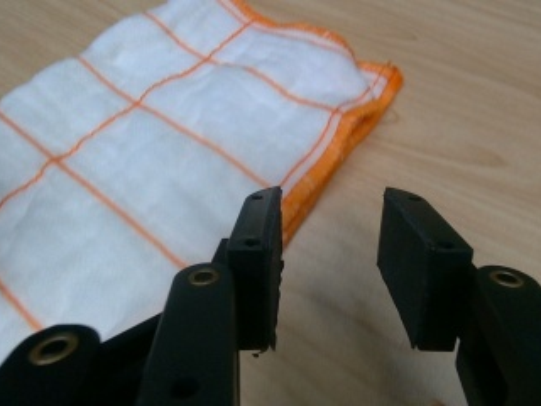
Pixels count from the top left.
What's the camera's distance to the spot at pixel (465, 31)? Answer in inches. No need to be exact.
Estimated at 8in.
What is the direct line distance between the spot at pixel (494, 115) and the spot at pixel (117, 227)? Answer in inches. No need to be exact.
It's about 7in.
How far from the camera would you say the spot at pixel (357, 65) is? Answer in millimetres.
Maybe 185mm.
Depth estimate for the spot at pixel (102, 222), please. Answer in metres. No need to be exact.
I'd say 0.15m.
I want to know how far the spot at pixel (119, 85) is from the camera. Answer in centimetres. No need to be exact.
Its depth is about 18cm.
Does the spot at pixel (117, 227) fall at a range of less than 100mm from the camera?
no
